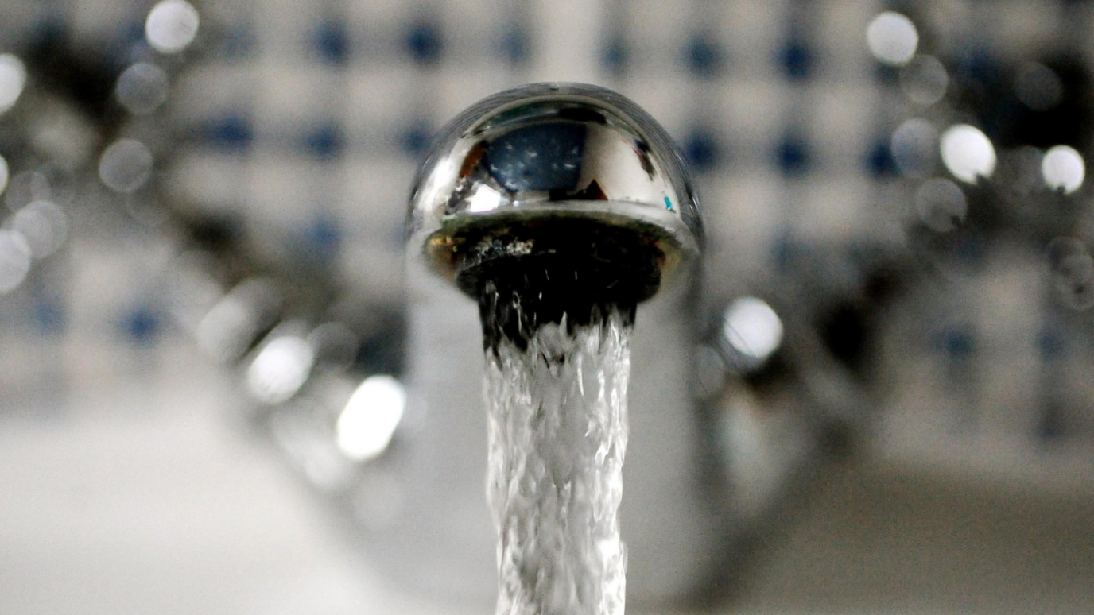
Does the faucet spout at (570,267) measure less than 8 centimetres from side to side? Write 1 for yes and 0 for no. 1
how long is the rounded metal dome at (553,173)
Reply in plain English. It measures roughly 2.9 centimetres.
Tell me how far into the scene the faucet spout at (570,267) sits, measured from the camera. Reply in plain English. Around 17.0 centimetres.
